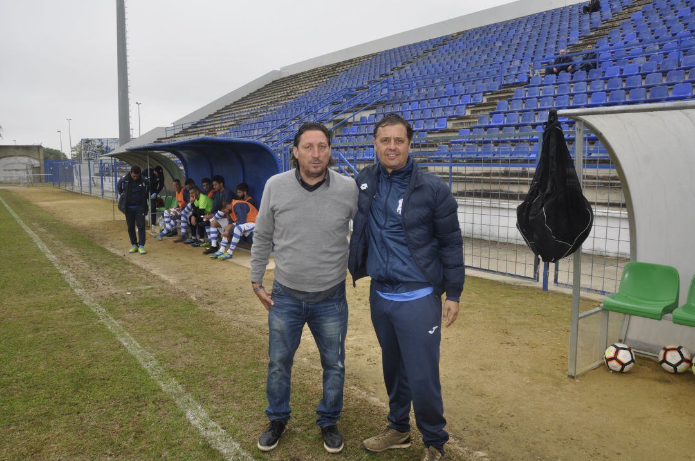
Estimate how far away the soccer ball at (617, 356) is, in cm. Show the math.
Opposite edges: (603, 358), (635, 358)
True size ≈ 26.2 cm
Size in the image = 635 − 603 = 32 px
Focal length ≈ 500 px
Depth = focal length × true size / size in the image = 500 × 26.2 / 32 = 409.4 cm
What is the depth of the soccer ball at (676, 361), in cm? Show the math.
Opposite edges: (658, 359), (691, 359)
True size ≈ 27.4 cm
Size in the image = 691 − 658 = 33 px
Depth = focal length × true size / size in the image = 500 × 27.4 / 33 = 415.2 cm
